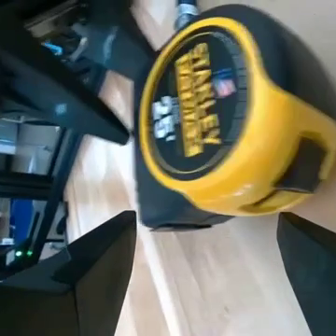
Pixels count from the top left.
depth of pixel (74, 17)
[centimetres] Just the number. 18.1
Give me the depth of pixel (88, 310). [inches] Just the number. 2.5
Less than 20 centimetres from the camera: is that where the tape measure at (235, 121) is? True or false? True.
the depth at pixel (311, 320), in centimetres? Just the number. 8.3
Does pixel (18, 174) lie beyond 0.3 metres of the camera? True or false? True.
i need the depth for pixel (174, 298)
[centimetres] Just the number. 20.1
